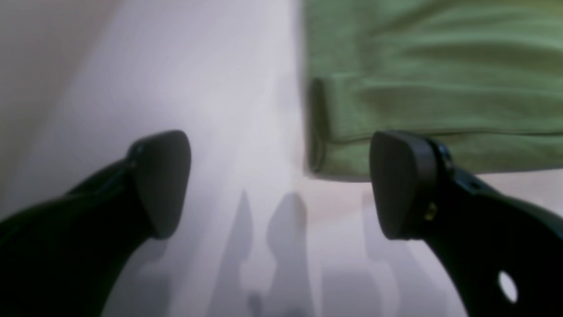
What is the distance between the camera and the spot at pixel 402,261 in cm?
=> About 18.9 cm.
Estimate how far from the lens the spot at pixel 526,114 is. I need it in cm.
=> Estimated at 19.6 cm.
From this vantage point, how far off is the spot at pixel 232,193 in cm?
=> About 19.3 cm from the camera.
